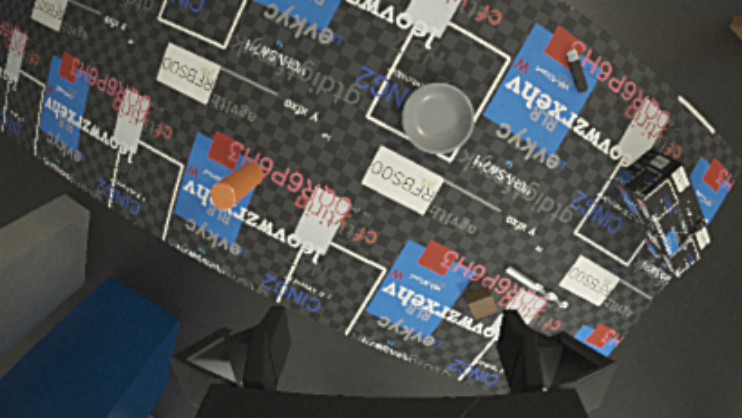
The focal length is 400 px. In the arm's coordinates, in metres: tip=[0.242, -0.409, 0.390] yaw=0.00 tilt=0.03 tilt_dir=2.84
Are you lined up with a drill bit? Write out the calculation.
Drill bit: at (532, 285)
Spot straight below the gripper: (404, 161)
Error right in the picture ≈ 0.174 m
Error up in the picture ≈ -0.158 m
Picture right, in the arm's axes = (cos(yaw), sin(yaw)) = (cos(0.00), sin(0.00)) = (1.000, 0.000)
Picture up, in the arm's axes = (-sin(yaw), cos(yaw)) = (0.000, 1.000)
Move = error right × picture right + error up × picture up = 0.174 × (1.000, 0.000) + (-0.158) × (0.000, 1.000) = (0.174, -0.158) m
Target = tip + move = (0.242, -0.409) + (0.174, -0.158) = (0.416, -0.567) m
Distance to move = √(0.174² + (-0.158)²) = 0.235 m
Lined up (within 0.02 m)? 0.235 ≥ 0.02, so no
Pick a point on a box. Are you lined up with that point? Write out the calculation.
Box: at (665, 209)
Spot straight below the gripper: (404, 161)
Error right in the picture ≈ 0.302 m
Error up in the picture ≈ -0.020 m
Picture right, in the arm's axes = (cos(yaw), sin(yaw)) = (cos(0.00), sin(0.00)) = (1.000, 0.000)
Picture up, in the arm's axes = (-sin(yaw), cos(yaw)) = (0.000, 1.000)
Move = error right × picture right + error up × picture up = 0.302 × (1.000, 0.000) + (-0.020) × (0.000, 1.000) = (0.302, -0.020) m
Target = tip + move = (0.242, -0.409) + (0.302, -0.020) = (0.544, -0.429) m
Distance to move = √(0.302² + (-0.020)²) = 0.303 m
Lined up (within 0.02 m)? 0.303 ≥ 0.02, so no
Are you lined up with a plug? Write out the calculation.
Plug: at (576, 71)
Spot straight below the gripper: (404, 161)
Error right in the picture ≈ 0.195 m
Error up in the picture ≈ 0.118 m
Picture right, in the arm's axes = (cos(yaw), sin(yaw)) = (cos(0.00), sin(0.00)) = (1.000, 0.000)
Picture up, in the arm's axes = (-sin(yaw), cos(yaw)) = (0.000, 1.000)
Move = error right × picture right + error up × picture up = 0.195 × (1.000, 0.000) + 0.118 × (0.000, 1.000) = (0.195, 0.118) m
Target = tip + move = (0.242, -0.409) + (0.195, 0.118) = (0.437, -0.291) m
Distance to move = √(0.195² + 0.118²) = 0.228 m
Lined up (within 0.02 m)? 0.228 ≥ 0.02, so no
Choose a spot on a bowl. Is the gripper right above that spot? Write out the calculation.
Bowl: at (438, 118)
Spot straight below the gripper: (404, 161)
Error right in the picture ≈ 0.037 m
Error up in the picture ≈ 0.053 m
Picture right, in the arm's axes = (cos(yaw), sin(yaw)) = (cos(0.00), sin(0.00)) = (1.000, 0.000)
Picture up, in the arm's axes = (-sin(yaw), cos(yaw)) = (0.000, 1.000)
Move = error right × picture right + error up × picture up = 0.037 × (1.000, 0.000) + 0.053 × (0.000, 1.000) = (0.037, 0.053) m
Target = tip + move = (0.242, -0.409) + (0.037, 0.053) = (0.279, -0.356) m
Distance to move = √(0.037² + 0.053²) = 0.065 m
Lined up (within 0.02 m)? 0.065 ≥ 0.02, so no
